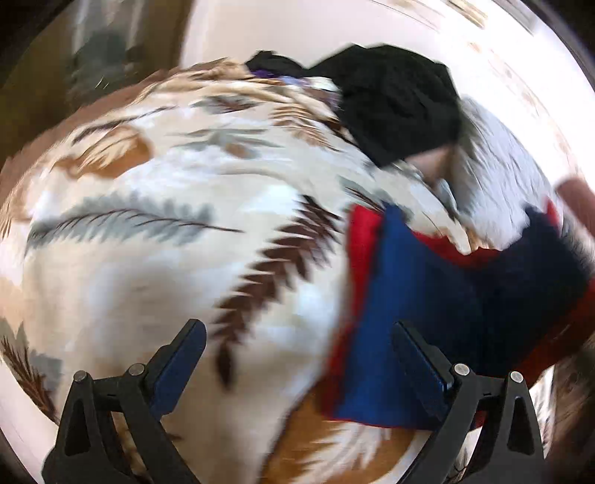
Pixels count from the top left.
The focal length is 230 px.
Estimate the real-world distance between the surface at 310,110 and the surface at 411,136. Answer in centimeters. Around 24.5cm.
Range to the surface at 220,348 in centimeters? Around 13.5cm.
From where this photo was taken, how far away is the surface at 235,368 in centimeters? Around 13.1cm.
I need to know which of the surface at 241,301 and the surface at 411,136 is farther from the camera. The surface at 411,136.
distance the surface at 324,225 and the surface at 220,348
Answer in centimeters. Around 16.5cm.
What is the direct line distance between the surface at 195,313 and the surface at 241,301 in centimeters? Around 3.4cm.
